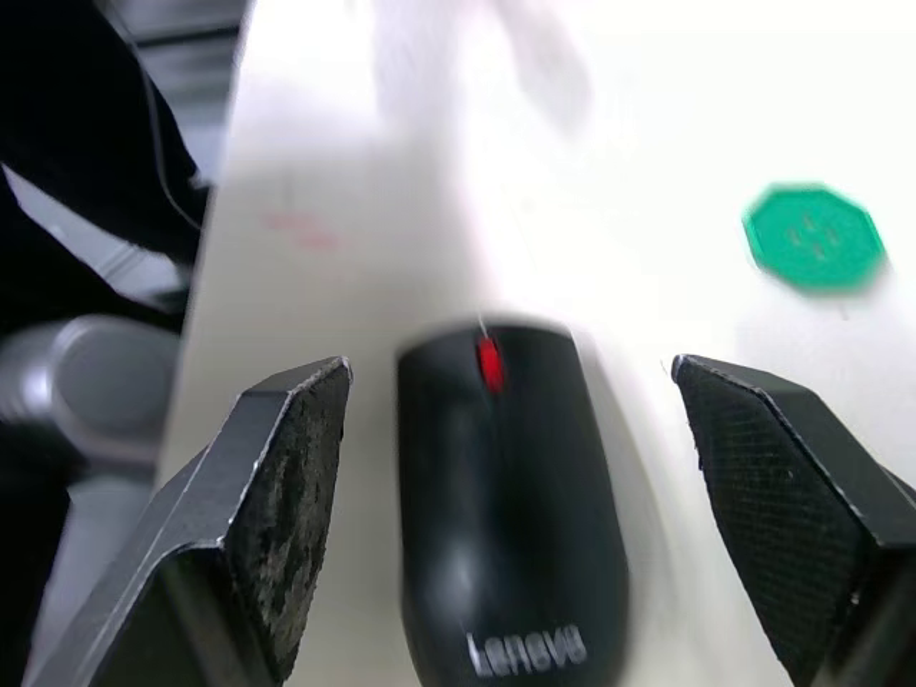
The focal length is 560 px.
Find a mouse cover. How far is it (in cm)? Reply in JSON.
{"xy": [513, 473], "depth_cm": 14.6}
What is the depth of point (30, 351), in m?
0.33
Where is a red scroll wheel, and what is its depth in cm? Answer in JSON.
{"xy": [490, 364], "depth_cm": 16.2}
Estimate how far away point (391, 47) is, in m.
0.27
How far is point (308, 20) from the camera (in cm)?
28.8
